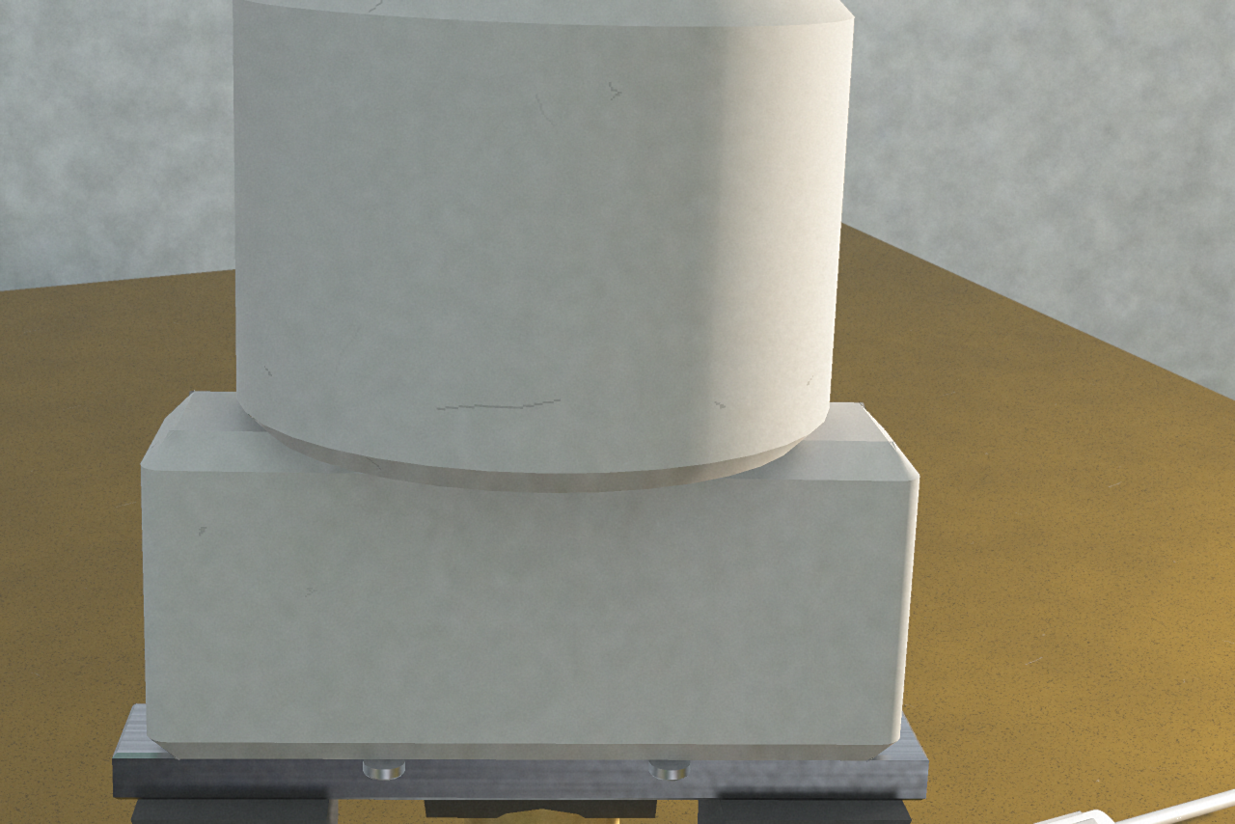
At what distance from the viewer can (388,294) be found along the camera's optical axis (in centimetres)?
20.7

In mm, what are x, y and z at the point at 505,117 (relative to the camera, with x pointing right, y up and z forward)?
(-11, 29, 200)

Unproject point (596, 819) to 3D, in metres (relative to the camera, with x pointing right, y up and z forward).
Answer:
(-0.006, -0.124, 0.625)

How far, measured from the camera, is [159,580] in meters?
0.232

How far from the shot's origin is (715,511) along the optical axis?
0.234 m

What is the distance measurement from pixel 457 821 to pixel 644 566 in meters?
0.605

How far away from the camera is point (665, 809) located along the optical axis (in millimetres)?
830

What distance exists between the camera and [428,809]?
0.614 metres

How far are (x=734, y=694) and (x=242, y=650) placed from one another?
5.7 cm

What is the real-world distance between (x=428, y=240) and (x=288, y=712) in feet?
0.210

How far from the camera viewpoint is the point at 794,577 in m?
0.237

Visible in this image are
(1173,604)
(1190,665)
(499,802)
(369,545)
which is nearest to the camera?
(369,545)

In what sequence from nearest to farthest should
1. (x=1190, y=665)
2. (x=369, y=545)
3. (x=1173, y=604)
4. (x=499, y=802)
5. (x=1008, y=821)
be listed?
(x=369, y=545), (x=499, y=802), (x=1008, y=821), (x=1190, y=665), (x=1173, y=604)

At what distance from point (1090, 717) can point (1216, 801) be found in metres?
0.101

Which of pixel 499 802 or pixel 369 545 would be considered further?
pixel 499 802

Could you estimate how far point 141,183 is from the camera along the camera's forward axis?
3700 mm

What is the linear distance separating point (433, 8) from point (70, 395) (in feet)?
3.813

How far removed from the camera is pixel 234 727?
23.7 cm

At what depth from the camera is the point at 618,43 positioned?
0.653 ft

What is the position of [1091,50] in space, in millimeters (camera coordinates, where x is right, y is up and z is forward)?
(827, 630, 3572)

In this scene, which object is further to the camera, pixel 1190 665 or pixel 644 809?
pixel 1190 665

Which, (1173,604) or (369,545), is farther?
(1173,604)

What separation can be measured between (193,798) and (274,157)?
3.14 inches
